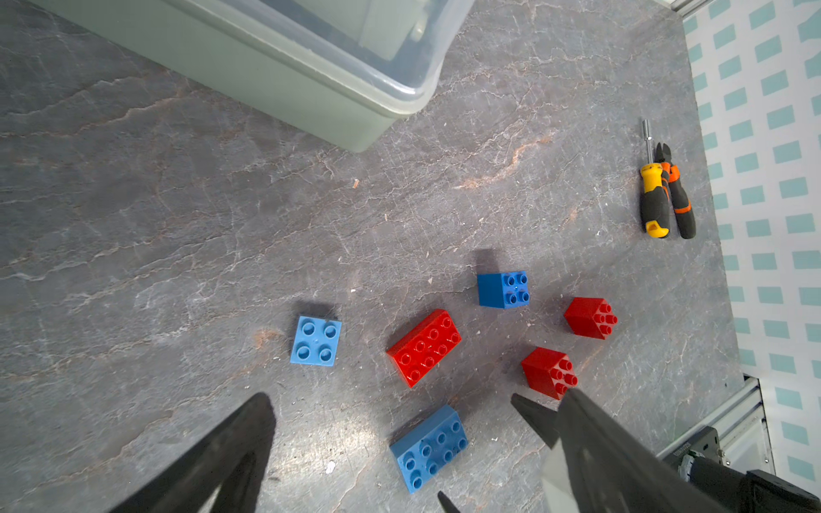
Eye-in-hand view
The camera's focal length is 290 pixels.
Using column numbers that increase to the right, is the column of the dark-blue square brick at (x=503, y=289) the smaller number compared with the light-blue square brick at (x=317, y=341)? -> no
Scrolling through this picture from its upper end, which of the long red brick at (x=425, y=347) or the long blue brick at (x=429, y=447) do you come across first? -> the long red brick
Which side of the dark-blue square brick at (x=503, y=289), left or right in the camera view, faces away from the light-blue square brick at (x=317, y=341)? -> right
